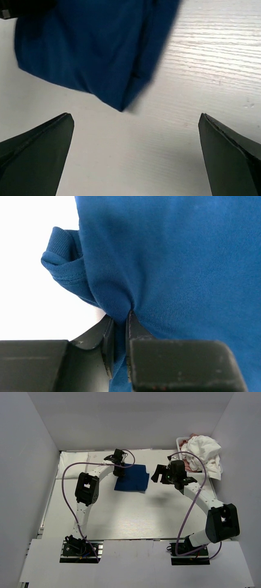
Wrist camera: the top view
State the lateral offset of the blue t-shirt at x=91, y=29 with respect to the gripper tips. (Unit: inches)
2.6 inches to the left
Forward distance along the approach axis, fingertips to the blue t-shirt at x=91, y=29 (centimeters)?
17.8 centimeters
